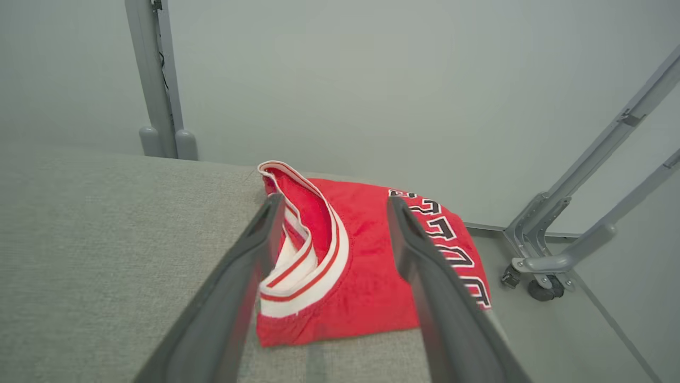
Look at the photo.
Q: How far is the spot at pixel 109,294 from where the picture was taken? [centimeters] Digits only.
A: 17
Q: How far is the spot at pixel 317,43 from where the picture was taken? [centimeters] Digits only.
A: 46
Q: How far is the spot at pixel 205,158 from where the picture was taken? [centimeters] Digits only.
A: 60
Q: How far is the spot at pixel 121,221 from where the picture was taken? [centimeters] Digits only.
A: 22
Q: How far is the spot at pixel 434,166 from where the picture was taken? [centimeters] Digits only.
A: 66
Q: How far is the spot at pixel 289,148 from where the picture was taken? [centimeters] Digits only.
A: 60
